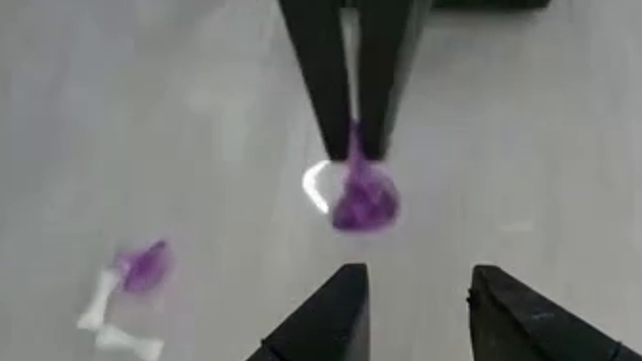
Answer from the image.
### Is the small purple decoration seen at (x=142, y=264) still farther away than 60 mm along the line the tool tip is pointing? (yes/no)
yes

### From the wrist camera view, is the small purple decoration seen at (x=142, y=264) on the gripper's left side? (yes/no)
yes

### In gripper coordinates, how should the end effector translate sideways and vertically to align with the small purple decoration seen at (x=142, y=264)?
left: 105 mm; down: 59 mm

